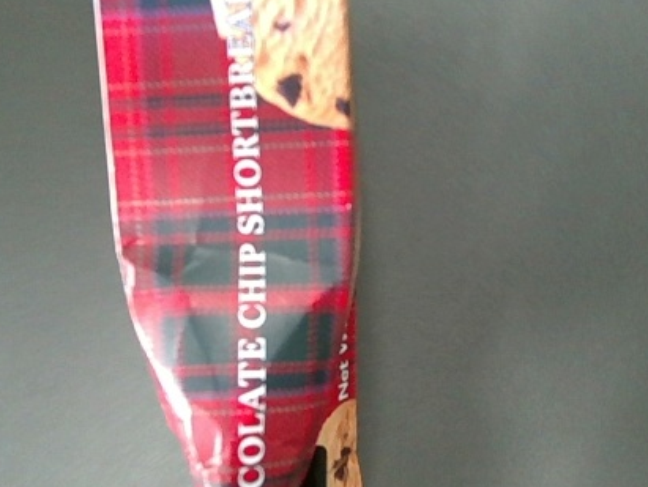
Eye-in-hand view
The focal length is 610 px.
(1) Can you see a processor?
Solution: no
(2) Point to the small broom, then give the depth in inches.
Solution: not found
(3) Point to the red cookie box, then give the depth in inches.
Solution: <238, 249>, 3.5 in
